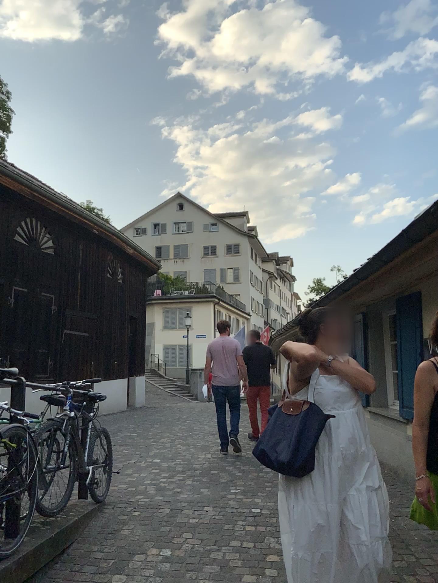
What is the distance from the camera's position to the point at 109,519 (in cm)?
404

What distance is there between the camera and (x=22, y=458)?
2.98 meters

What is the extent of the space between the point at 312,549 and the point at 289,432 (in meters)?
0.53

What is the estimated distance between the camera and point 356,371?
2.42 meters

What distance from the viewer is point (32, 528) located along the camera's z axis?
10.4 feet

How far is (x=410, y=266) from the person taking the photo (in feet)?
15.0

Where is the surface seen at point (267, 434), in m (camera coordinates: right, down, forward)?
(0.23, 0.72, 2.41)

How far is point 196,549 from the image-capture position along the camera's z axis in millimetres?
3518

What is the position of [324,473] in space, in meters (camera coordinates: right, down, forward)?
(0.48, 0.86, 2.27)

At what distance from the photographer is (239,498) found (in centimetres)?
453

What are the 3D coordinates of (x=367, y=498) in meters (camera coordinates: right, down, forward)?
(0.70, 0.99, 2.30)

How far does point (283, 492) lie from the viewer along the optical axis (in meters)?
2.32

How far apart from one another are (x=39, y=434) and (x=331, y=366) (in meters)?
2.12

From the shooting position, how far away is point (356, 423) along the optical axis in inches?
94.0

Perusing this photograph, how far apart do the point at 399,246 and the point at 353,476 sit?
2446mm
